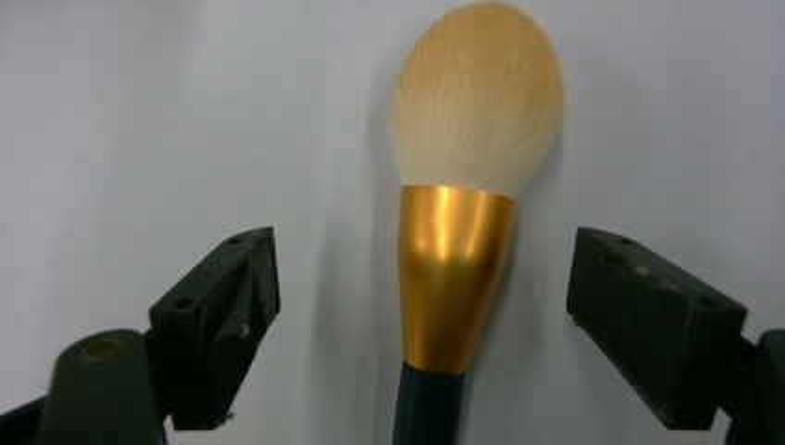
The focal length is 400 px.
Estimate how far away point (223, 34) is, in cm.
14.1
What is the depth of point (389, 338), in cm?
12.4
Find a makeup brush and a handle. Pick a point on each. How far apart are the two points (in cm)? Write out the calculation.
Makeup brush: pixel (478, 101), depth ≈ 9.7 cm
Handle: pixel (428, 390), depth ≈ 10.2 cm
Gap across the image ≈ 7.3 cm
Depth gap = 10.2 - 9.7 = 0.5 cm
Total distance = √(gap across the image² + depth gap²) = √(7.3² + 0.5²) = 7.3 cm
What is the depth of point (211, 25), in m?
0.142
